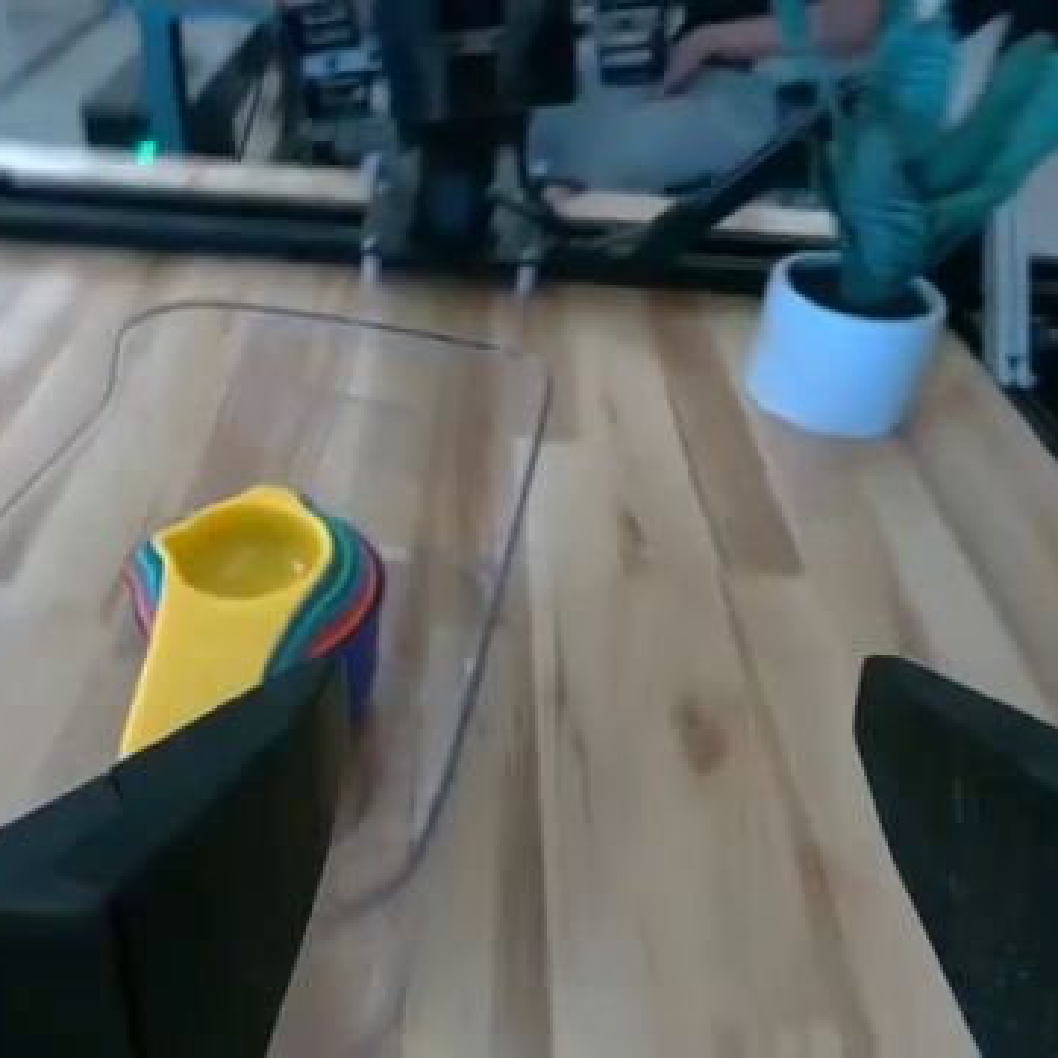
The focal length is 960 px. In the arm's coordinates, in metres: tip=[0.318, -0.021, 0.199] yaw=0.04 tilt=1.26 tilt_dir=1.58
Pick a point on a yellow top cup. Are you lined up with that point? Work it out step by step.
Yellow top cup: at (251, 553)
Where the gripper would land, going straight down: below the image
Offset right in the image ≈ -0.098 m
Offset up in the image ≈ 0.184 m
Image right, in the arm's axes = (cos(yaw), sin(yaw)) = (cos(0.04), sin(0.04)) = (0.999, 0.040)
Image up, in the arm's axes = (-sin(yaw), cos(yaw)) = (-0.040, 0.999)
Move = offset right · image right + offset up · image up = -0.098 · (0.999, 0.040) + 0.184 · (-0.040, 0.999) = (-0.105, 0.180) m
New position = tip + move = (0.318, -0.021) + (-0.105, 0.180) = (0.213, 0.159) m
Length of the move = √((-0.105)² + 0.180²) = 0.208 m
Lined up (within 0.02 m)? 0.208 ≥ 0.02, so no
